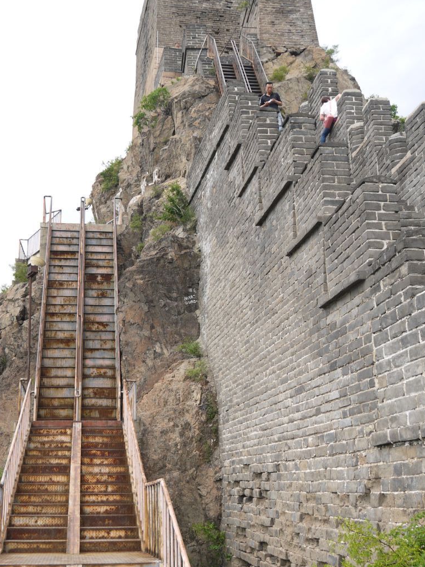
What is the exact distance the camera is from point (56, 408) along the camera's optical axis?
11.5 metres

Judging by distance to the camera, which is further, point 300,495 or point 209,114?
point 209,114

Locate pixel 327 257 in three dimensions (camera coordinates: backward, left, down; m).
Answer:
(-7.17, -1.32, -0.29)

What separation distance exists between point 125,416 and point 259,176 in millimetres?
4476

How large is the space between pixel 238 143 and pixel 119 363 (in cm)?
483

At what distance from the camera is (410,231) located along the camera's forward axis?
5.79 meters

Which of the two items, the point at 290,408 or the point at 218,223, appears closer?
the point at 290,408

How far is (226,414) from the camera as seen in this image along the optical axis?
10923mm

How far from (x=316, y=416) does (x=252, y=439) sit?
8.14 ft

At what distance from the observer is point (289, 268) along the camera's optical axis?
8.43m

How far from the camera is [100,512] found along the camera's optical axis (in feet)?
27.7

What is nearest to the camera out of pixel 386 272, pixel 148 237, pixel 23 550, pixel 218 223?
pixel 386 272

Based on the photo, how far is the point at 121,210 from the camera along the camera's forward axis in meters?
18.0

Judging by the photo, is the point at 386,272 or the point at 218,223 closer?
the point at 386,272

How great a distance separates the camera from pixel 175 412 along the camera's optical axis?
11.5 meters

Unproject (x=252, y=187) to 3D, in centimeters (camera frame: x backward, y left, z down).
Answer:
(-1023, -65, -157)

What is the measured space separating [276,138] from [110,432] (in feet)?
18.7

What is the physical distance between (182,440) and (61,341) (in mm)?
3649

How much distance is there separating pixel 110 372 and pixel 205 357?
6.36 ft

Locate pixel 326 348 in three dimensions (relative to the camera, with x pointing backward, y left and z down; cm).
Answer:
(-713, -130, 75)

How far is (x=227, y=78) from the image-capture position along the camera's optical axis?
17.7m

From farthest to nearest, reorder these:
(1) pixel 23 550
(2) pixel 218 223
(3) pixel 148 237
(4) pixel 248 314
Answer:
1. (3) pixel 148 237
2. (2) pixel 218 223
3. (4) pixel 248 314
4. (1) pixel 23 550

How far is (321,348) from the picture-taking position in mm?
7246
